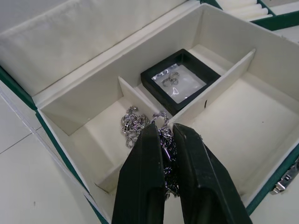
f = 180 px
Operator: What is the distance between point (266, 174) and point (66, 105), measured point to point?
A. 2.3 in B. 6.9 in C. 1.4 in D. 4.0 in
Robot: B
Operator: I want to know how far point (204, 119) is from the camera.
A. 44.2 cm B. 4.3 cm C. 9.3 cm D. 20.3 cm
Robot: D
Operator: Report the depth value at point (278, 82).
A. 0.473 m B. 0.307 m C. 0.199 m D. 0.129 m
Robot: C
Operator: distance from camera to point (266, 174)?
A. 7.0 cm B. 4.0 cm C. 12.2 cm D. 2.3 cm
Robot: C
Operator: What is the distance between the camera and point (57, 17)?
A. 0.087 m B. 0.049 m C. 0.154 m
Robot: C
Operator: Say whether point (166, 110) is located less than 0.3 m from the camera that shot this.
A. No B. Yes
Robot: B
